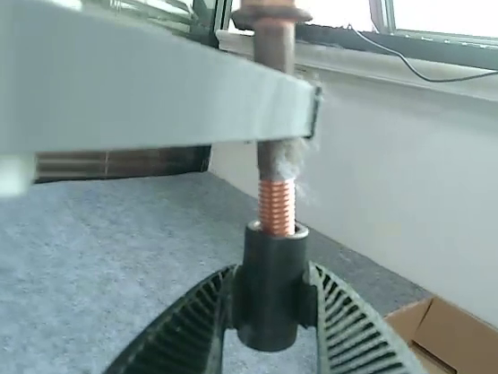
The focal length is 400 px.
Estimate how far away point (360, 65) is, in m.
0.54
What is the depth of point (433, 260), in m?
0.51
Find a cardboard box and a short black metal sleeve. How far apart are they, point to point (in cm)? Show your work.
Cardboard box: at (485, 370), depth ≈ 34.4 cm
Short black metal sleeve: at (267, 282), depth ≈ 11.5 cm
Difference in the image plane ≈ 20.9 cm
Depth difference = 34.4 - 11.5 = 22.9 cm
Total distance = √(difference in the image plane² + depth difference²) = √(20.9² + 22.9²) = 31.0 cm
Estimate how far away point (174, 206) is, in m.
0.61
